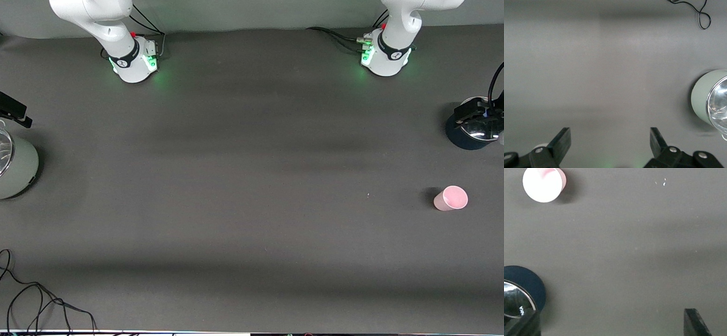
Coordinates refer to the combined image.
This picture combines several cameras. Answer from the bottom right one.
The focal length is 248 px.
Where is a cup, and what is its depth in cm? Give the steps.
Pixel: (543, 180)
Opposite edges: (523, 174), (562, 190)
Size in pixels = √((562 - 523)² + (190 - 174)²) = 42 px
True size ≈ 8.3 cm
Distance = focal length × true size / size in pixels = 248 × 8.3 / 42 = 49.0 cm
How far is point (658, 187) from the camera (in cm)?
56.5
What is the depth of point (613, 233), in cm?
59.6
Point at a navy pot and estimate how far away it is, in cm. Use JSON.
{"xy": [504, 299], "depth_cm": 56.8}
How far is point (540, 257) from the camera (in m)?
0.612
